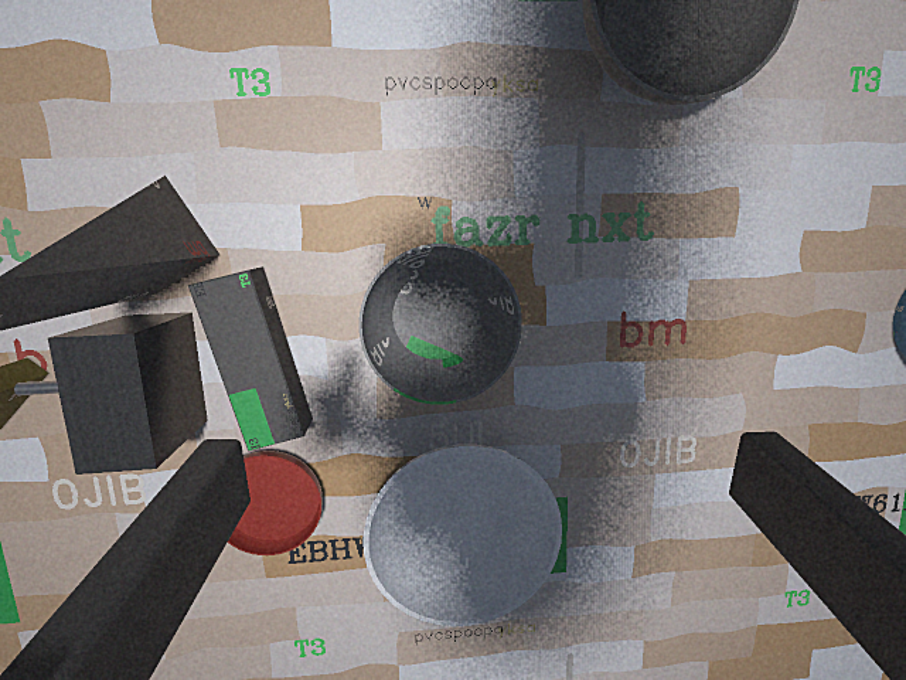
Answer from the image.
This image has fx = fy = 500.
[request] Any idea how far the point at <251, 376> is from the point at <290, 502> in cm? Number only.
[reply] 8.9
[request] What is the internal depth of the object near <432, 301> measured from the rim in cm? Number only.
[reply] 3.2
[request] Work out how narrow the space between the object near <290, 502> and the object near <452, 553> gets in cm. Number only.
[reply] 3.0
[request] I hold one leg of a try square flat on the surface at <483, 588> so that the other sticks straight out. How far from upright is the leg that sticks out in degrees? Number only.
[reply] 53
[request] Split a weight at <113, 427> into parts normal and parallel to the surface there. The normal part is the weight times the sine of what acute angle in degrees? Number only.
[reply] 90
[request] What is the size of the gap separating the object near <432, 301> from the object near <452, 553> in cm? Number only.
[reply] 2.8
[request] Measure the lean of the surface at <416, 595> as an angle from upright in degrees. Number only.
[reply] 27
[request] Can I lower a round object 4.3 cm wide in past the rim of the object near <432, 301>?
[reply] yes
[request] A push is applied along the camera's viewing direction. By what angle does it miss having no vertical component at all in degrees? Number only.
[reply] 77
